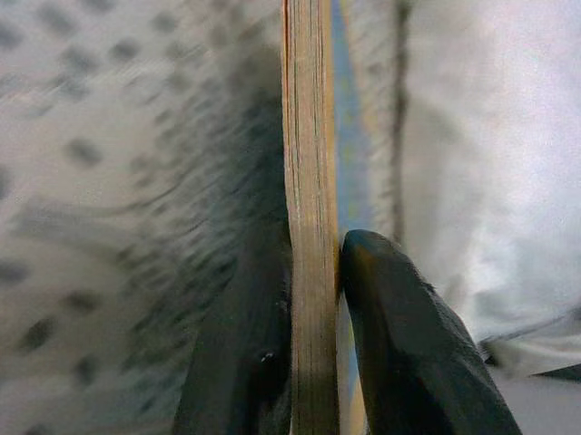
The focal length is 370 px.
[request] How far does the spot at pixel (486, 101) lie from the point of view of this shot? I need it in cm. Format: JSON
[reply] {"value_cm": 27.3}
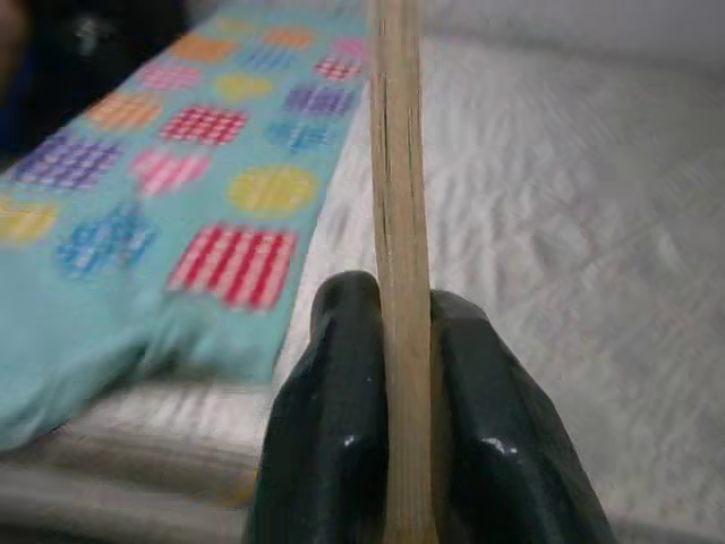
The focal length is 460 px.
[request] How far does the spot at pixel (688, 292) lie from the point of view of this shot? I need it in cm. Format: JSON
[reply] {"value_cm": 60.7}
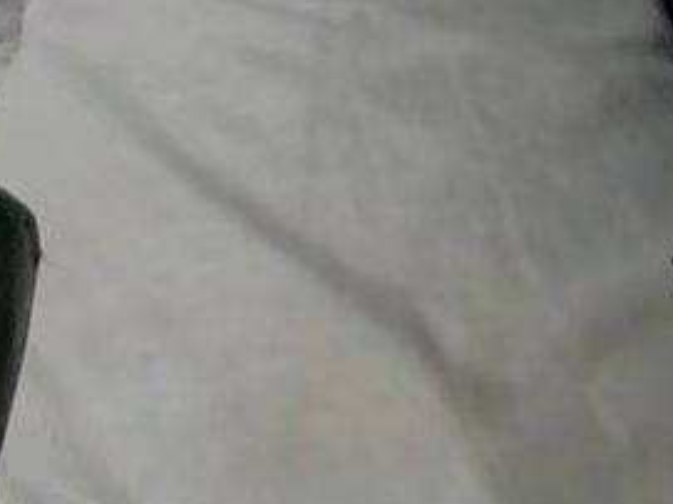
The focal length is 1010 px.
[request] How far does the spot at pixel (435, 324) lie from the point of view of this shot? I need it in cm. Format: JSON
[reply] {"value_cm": 29.3}
